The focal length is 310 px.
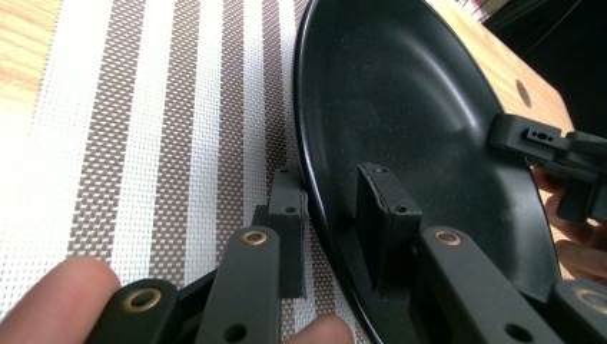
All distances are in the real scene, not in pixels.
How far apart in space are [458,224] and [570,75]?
1361 mm

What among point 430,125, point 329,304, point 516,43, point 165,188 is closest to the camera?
point 165,188

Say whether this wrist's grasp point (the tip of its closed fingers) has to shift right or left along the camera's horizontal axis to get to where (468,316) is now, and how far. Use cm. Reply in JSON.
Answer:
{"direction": "right", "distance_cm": 1.7}

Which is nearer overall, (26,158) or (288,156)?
(26,158)

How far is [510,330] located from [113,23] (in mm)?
151

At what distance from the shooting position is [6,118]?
0.09m

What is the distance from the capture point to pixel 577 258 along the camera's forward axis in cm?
22.1

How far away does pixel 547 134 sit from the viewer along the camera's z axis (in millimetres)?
206

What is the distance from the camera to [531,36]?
1.28 metres

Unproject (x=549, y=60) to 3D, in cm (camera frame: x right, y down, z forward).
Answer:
(97.0, -44.0, 121.8)

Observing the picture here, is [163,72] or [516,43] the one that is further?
[516,43]

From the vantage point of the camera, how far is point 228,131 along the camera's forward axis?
5.32 inches

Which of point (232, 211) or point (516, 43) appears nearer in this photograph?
point (232, 211)

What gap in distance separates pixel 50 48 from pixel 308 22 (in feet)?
0.28

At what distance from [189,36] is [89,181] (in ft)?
0.25

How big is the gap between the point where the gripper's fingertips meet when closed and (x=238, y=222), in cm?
4.0

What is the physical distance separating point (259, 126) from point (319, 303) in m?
0.09

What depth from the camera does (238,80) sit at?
0.479ft

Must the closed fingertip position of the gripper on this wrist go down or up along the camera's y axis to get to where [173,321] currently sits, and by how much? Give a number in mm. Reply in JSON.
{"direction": "down", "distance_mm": 19}

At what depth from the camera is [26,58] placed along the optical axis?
9.9 centimetres

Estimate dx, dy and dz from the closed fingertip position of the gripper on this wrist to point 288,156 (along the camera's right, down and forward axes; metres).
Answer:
(-0.017, -0.015, 0.037)

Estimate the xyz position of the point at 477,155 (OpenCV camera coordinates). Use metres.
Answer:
(0.122, -0.012, 0.217)

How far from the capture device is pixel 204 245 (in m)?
0.12

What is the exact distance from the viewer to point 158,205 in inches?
4.30

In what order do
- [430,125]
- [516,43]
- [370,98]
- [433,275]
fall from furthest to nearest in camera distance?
[516,43], [430,125], [370,98], [433,275]

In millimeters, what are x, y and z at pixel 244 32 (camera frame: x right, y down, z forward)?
(-30, -71, 158)

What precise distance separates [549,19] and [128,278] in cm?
165.9
